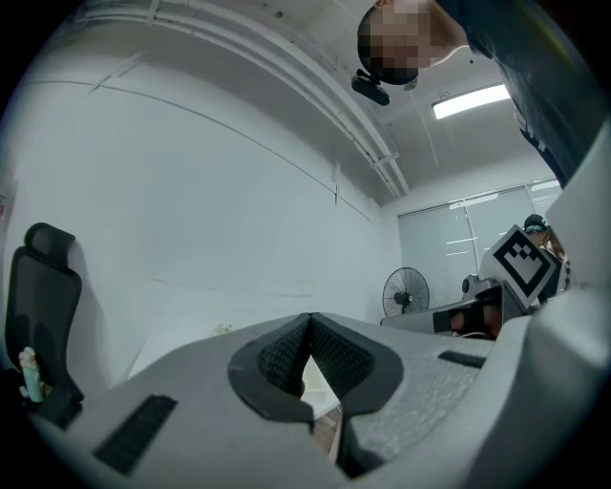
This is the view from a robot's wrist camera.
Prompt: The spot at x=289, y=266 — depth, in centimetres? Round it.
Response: It's about 102cm away.

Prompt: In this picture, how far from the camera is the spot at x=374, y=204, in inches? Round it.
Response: The spot at x=374, y=204 sits about 92in away.

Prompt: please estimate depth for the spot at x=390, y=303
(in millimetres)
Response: Around 1668mm.

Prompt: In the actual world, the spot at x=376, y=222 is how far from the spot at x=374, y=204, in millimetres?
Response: About 330mm, straight-line.

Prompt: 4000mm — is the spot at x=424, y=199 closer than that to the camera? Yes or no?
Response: yes

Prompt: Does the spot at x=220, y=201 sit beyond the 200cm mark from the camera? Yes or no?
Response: no

